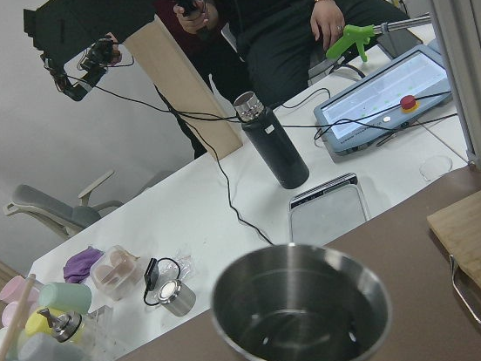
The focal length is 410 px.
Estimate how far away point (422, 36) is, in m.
1.033
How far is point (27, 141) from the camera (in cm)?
232.5
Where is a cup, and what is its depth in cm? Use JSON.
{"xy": [301, 320], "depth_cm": 23.7}
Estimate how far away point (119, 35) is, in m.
0.935
